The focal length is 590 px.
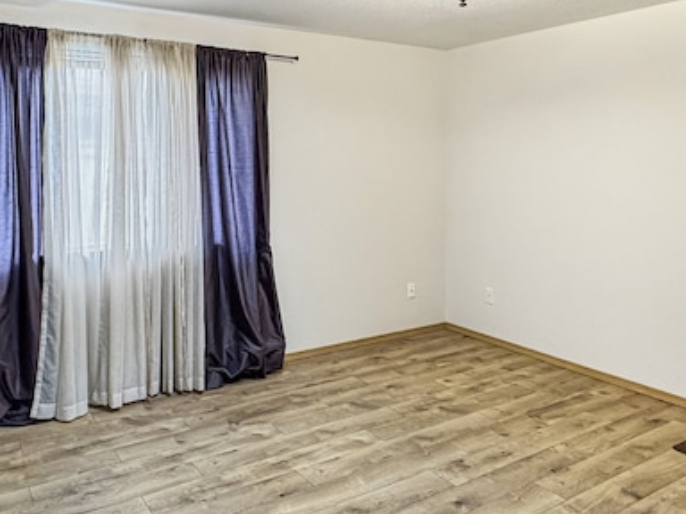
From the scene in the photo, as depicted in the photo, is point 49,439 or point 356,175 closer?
point 49,439

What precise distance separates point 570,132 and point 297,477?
2992mm

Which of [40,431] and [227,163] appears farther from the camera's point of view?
[227,163]

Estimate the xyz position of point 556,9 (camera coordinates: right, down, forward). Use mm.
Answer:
(1282, -1505, 3789)

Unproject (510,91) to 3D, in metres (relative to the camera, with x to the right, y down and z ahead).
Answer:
(1.23, -1.23, 4.61)

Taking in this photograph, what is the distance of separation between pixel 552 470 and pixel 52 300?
2709 mm

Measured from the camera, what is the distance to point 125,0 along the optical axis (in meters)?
3.30

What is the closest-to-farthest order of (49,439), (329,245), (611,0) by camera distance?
(49,439) → (611,0) → (329,245)

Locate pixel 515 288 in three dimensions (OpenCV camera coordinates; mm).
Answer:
(1300, 244, 4692)

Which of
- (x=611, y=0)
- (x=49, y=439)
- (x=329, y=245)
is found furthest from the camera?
(x=329, y=245)

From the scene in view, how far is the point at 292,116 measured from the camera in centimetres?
417

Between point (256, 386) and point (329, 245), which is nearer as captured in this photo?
point (256, 386)

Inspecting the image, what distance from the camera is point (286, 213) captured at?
4.20 m

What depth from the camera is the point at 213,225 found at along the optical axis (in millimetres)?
3716

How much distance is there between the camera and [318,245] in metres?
4.41

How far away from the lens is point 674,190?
3720 mm

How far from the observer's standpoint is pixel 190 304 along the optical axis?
3.61 m

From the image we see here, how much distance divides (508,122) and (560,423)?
231 cm

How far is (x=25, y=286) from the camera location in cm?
305

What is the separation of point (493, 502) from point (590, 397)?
5.11 ft

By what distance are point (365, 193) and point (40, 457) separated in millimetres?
2933

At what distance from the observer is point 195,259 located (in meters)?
3.63

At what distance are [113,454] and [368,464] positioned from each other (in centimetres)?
125
